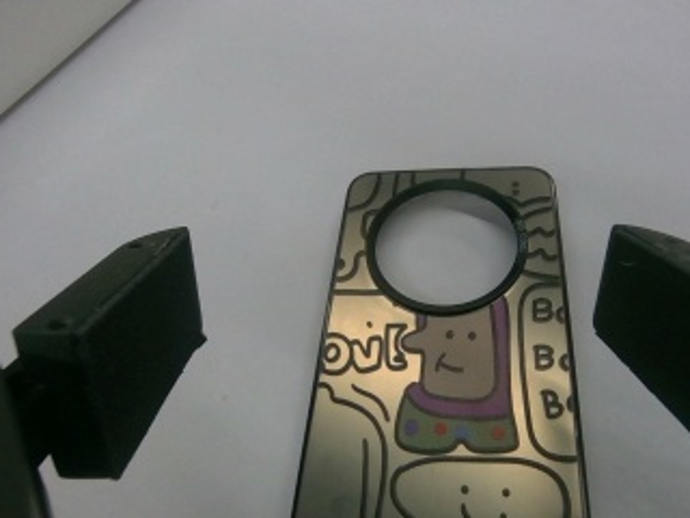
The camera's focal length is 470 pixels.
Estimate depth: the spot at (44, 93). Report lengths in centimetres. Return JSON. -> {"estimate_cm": 29.8}
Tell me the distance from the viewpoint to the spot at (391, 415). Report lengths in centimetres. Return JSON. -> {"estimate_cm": 14.0}
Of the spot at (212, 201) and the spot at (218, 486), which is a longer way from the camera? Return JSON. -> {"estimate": "spot at (212, 201)"}
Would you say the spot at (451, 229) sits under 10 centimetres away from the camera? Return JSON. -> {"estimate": false}
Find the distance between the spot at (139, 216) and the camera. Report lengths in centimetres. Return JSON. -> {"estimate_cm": 21.8}
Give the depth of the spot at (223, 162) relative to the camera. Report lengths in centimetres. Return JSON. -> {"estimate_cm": 22.4}
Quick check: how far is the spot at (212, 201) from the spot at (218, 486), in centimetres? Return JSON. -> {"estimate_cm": 11.8}
